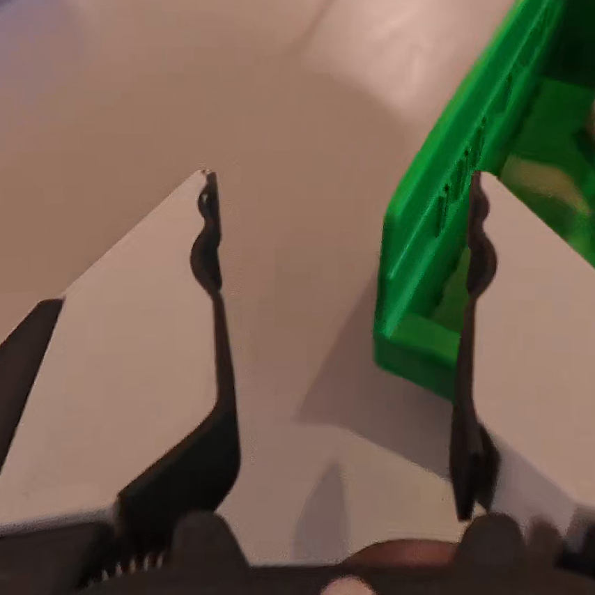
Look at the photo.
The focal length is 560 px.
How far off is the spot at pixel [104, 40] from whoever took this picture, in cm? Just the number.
42.2
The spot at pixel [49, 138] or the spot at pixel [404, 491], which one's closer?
spot at pixel [404, 491]
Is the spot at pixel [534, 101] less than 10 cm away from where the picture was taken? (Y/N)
N
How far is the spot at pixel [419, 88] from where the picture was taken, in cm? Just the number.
36.3
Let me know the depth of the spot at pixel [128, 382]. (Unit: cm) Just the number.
8.1
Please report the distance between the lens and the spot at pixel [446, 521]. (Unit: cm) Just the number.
21.8
